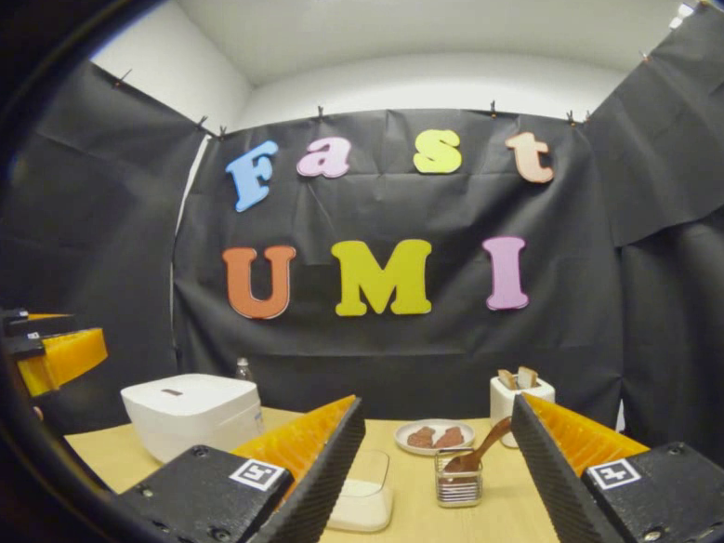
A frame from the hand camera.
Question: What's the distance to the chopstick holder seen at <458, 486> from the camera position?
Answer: 33.8cm, roughly.

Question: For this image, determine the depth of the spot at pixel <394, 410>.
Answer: That's 103.1cm.

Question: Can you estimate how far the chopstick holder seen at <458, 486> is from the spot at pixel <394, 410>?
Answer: About 72.6cm apart.

